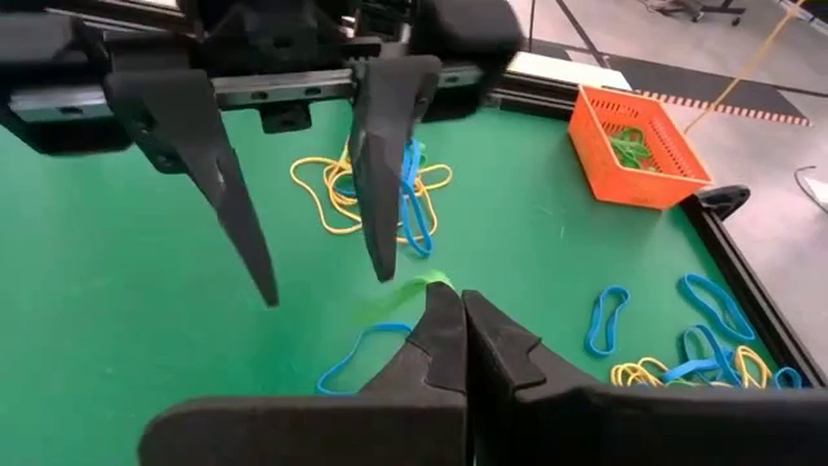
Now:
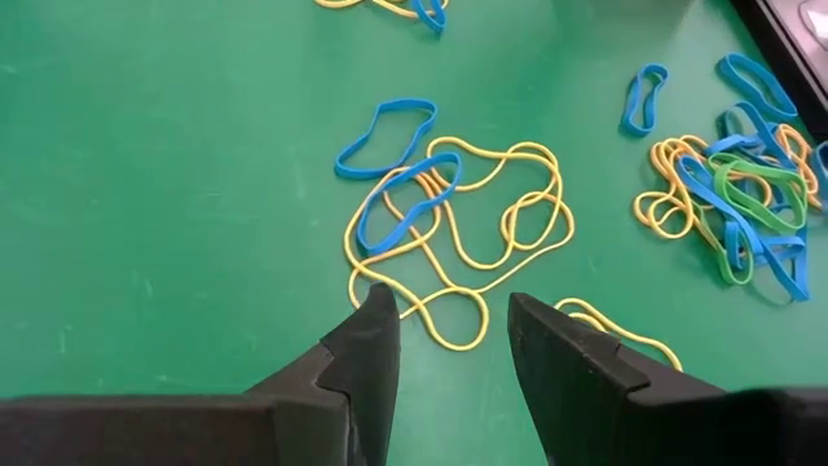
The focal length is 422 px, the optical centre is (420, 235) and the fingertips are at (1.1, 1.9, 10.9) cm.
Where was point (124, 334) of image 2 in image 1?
out of view
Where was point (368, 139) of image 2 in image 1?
[348, 362]
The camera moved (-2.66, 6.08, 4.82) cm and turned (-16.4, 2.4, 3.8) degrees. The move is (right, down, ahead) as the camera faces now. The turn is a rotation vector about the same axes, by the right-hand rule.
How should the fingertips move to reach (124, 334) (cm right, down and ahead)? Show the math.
Same point in image 1: out of view, so can't triangulate
Depth by eye ≈ 17.5 cm
Right of the camera ≈ -12.4 cm
Down from the camera ≈ 4.2 cm
Offset = (right, down, depth) − fingertips = (-12.4, 4.2, 17.5) − (1.1, 1.9, 10.9) = (-13.5, 2.3, 6.6) cm
Would closing now pinch that exact spot? no
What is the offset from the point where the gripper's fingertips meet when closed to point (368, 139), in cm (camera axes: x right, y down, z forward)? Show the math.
Same point in image 1: (348, 362)
Lens distortion: small
Without the rotation = (348, 362) rotated by (16.4, -2.4, -3.8) degrees = (338, 243)
Disparity in y = 243 − 139 = 104 px
Pixels from centre = 243 − 235 = 8 px
Depth = (focal length × move down − pixels from centre × move ahead) ÷ disparity = (422 × 6.08 − 8 × 4.82) ÷ 104 = (2565.76 − 38.56) ÷ 104 = 2527.2 ÷ 104 = 24.3 cm
Right of the camera = (x − centre x) × depth ÷ focal length = (368 − 420) × 24.3 ÷ 422 = -3.0 cm
Down from the camera = (y − centre y) × depth ÷ focal length = (139 − 235) × 24.3 ÷ 422 = -5.5 cm
Offset = (right, down, depth) − fingertips = (-3.0, -5.5, 24.3) − (1.1, 1.9, 10.9) = (-4.1, -7.4, 13.4) cm
Would closing now pinch that exact spot? no
